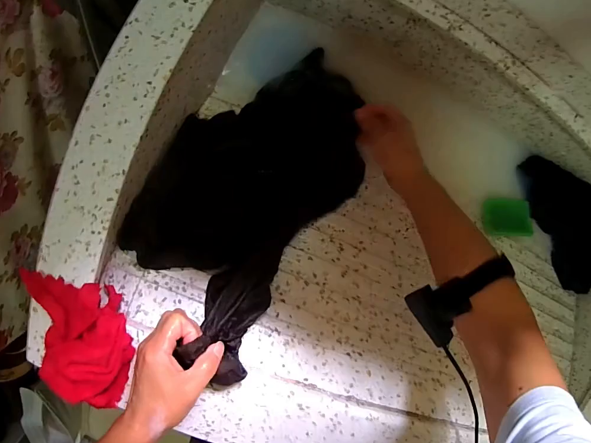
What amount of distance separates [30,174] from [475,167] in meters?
0.69

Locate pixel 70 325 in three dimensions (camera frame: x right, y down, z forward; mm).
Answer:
(-239, 101, 318)

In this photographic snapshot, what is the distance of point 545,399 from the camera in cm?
19.8

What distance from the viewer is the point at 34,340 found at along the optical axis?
1.081ft

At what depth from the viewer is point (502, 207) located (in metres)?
0.54

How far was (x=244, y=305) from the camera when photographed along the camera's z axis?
1.252ft

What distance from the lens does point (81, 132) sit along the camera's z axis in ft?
1.04

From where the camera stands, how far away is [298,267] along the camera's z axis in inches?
17.44

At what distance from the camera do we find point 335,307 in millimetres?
435

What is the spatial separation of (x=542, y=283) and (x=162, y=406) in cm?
65.9

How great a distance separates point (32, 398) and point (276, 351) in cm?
112.7

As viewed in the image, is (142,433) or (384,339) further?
(384,339)

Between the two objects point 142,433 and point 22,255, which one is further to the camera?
point 22,255

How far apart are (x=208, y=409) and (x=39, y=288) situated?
0.23 m

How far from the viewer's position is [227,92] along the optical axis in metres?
0.51

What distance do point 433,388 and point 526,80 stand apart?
0.42 metres

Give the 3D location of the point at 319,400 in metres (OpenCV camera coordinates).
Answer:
(0.025, 0.201, 0.375)

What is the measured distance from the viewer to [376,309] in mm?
449

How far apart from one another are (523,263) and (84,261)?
0.69 metres

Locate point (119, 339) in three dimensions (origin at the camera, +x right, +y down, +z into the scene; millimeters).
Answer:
(-182, 114, 326)
